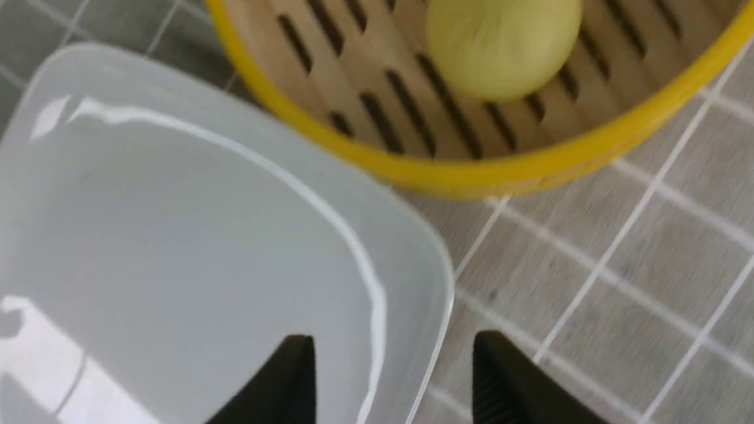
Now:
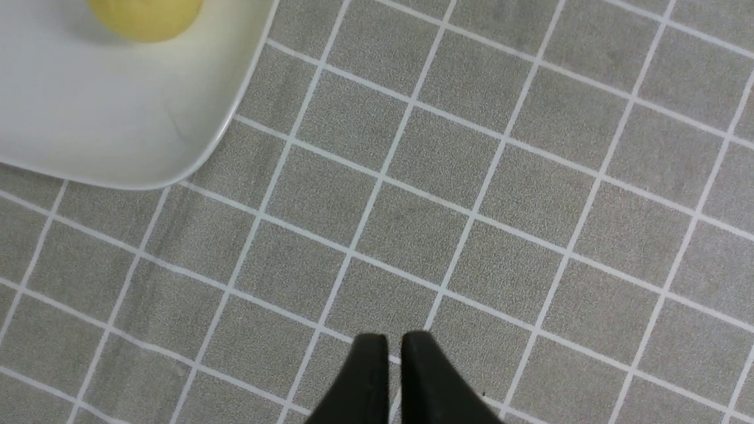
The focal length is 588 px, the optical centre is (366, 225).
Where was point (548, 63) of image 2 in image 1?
out of view
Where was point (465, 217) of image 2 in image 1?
out of view
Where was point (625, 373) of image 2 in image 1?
out of view
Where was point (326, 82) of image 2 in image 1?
out of view
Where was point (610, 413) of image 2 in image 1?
out of view
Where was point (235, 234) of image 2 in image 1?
out of view
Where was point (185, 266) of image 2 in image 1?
out of view
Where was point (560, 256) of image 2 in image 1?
out of view
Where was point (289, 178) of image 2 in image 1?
out of view
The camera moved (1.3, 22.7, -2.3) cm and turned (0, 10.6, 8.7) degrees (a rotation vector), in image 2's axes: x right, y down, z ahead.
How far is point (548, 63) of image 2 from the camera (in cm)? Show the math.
Match in image 1: out of view, so can't triangulate
Estimated depth ≈ 28.9 cm
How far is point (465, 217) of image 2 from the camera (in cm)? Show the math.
Match in image 1: out of view, so can't triangulate
Estimated depth ≈ 28.9 cm
